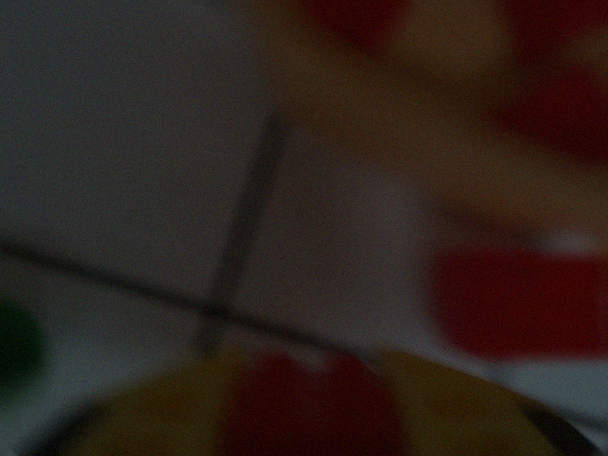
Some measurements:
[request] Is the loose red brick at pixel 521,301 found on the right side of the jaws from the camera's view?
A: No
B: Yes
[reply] B
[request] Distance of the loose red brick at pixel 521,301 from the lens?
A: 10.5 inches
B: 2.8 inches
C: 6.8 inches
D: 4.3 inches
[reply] D
